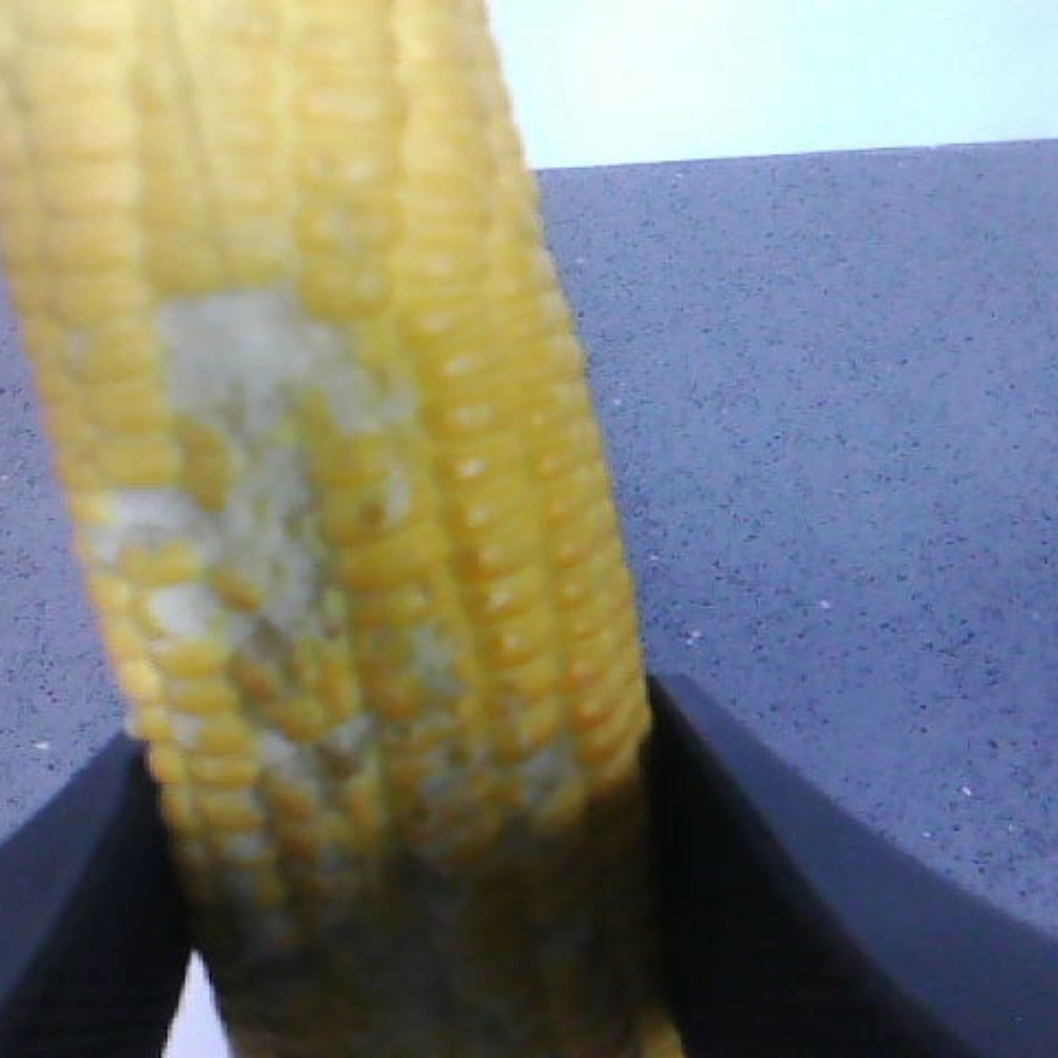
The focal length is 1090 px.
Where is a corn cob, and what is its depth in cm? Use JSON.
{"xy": [298, 340], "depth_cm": 8.9}
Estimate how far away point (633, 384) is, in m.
0.51
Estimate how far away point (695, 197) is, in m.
0.56
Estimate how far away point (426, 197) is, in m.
0.09
